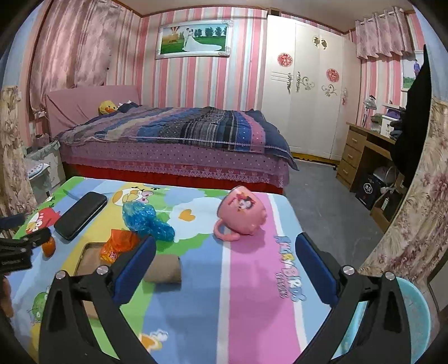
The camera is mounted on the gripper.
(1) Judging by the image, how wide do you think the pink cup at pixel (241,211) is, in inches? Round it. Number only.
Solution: 4
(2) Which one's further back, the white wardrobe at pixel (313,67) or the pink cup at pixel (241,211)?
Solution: white wardrobe
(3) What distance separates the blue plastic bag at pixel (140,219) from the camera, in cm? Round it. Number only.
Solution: 26
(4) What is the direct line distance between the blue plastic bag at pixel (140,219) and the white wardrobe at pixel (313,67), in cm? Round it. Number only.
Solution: 265
